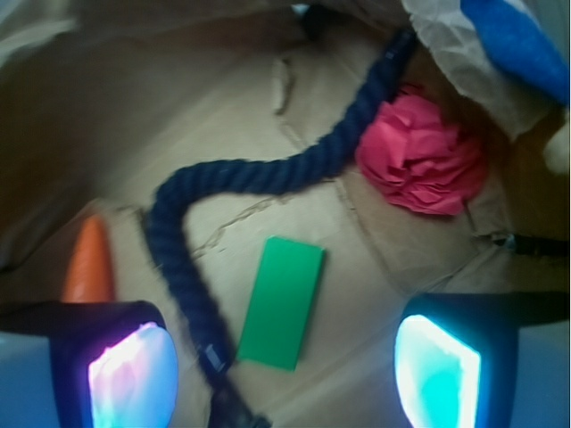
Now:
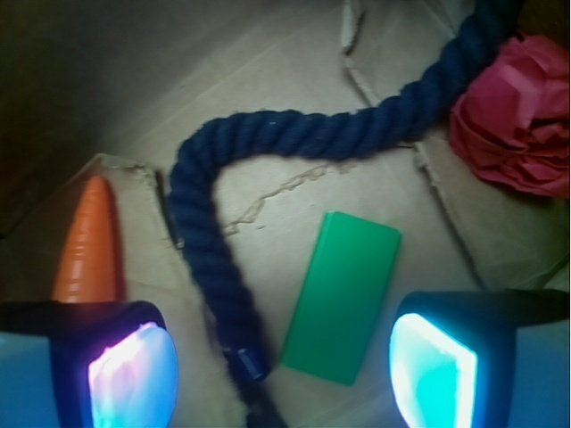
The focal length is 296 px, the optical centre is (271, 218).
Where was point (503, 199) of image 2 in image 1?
[409, 217]
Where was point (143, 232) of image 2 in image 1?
[130, 257]
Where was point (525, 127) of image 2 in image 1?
[399, 166]
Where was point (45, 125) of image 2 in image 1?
[50, 177]
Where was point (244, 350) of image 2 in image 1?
[211, 348]
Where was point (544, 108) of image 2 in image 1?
[412, 151]
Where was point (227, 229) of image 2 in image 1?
[194, 253]
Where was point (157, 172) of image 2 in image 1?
[141, 209]
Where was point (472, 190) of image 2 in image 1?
[383, 212]
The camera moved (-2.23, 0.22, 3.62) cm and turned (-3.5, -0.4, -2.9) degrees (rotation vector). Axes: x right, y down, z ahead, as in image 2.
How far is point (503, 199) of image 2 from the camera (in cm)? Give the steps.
Match in image 1: (409, 217)
Lens distortion: too large to triangulate
Depth by eye ≈ 11.4 cm
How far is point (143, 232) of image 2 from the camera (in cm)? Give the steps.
Match in image 1: (130, 257)
Lens distortion: small
With the camera's turn undone = (130, 257) rotated by (3.5, 0.4, 2.9) degrees = (132, 232)
Parallax in x = 132 - 143 = -11 px
Pixels from centre = 132 - 271 = -139 px
Depth = (focal length × move right - pixels from centre × move ahead) / parallax = (296 × (-2.23) - (-139) × 3.62) / (-11) = (-660.08 - (-503.18)) / (-11) = -156.9 / (-11) = 14.3 cm
